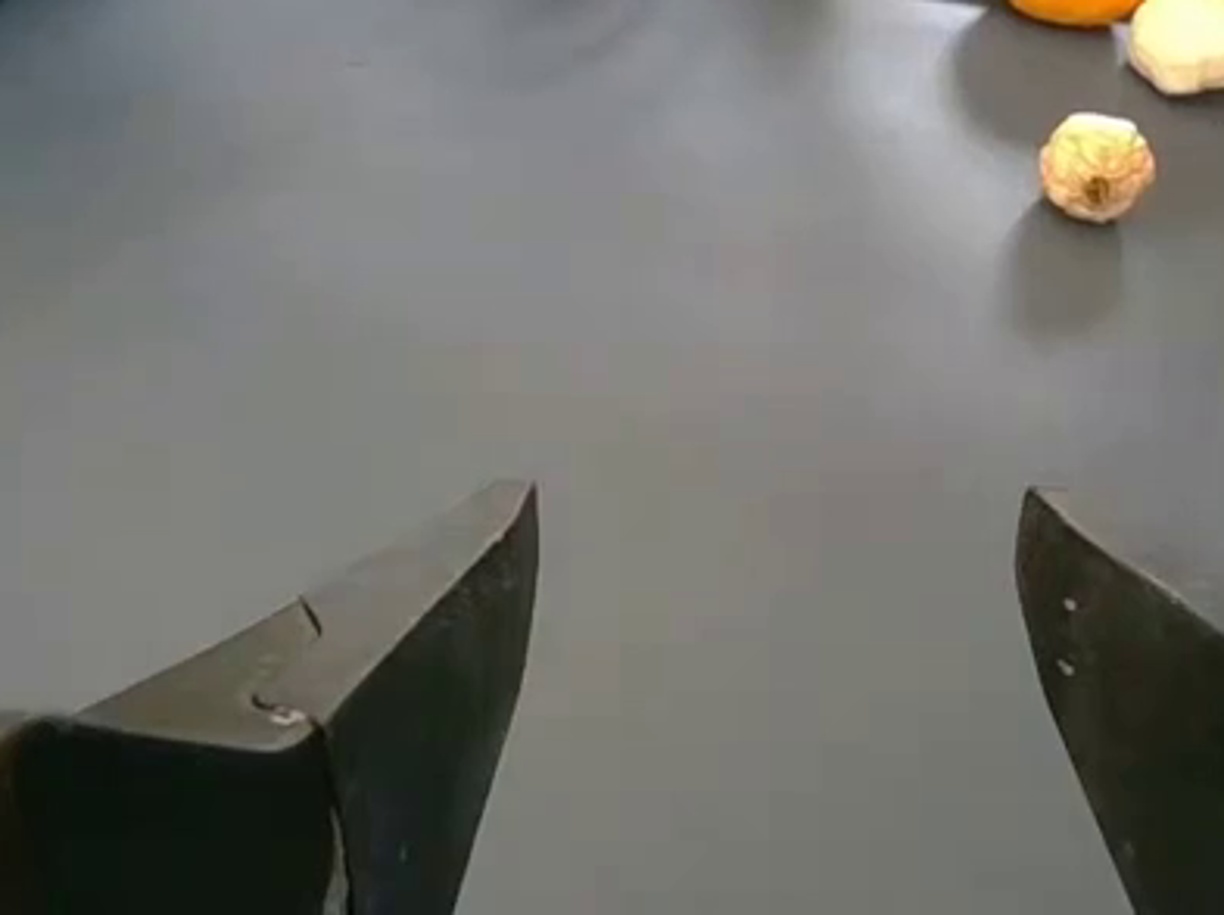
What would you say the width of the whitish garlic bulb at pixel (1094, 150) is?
0.039 metres
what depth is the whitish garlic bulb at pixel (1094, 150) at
0.363 metres
